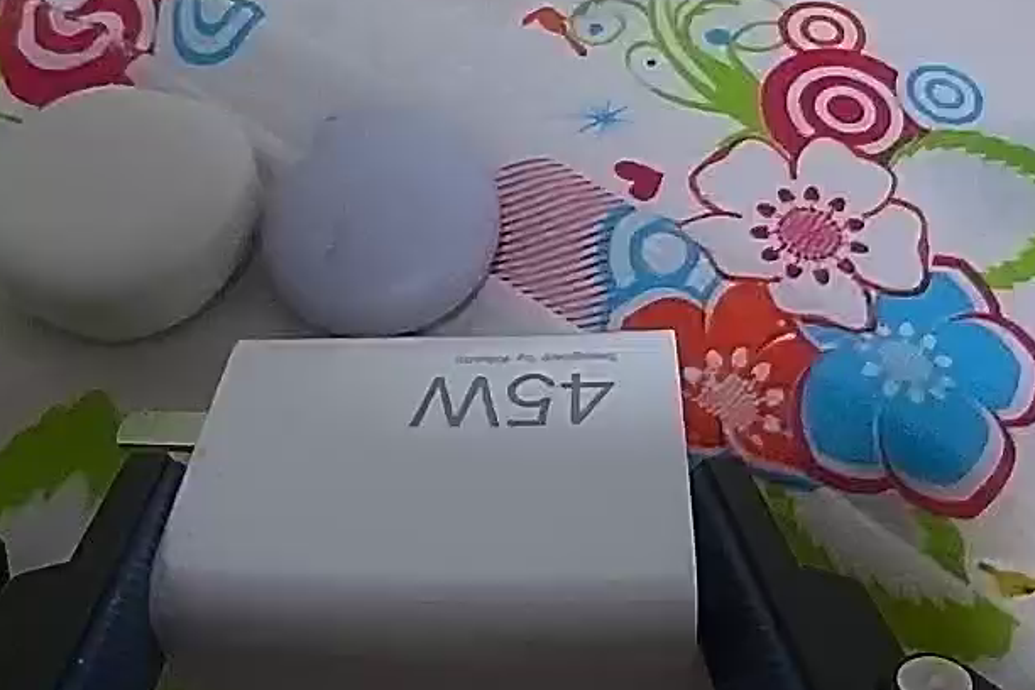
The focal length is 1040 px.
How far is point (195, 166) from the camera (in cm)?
16.9
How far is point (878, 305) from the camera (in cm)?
15.0
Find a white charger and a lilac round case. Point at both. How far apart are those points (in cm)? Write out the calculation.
White charger: pixel (430, 545), depth ~ 10.0 cm
Lilac round case: pixel (383, 224), depth ~ 16.3 cm
Offset across the image ~ 3.2 cm
Depth offset = 16.3 - 10.0 = 6.3 cm
Total distance = sqrt(offset across the image**2 + depth offset**2) = sqrt(3.2**2 + 6.3**2) = 7.1 cm
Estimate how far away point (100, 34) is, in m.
0.227
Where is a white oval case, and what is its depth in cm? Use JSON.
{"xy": [112, 210], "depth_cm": 16.5}
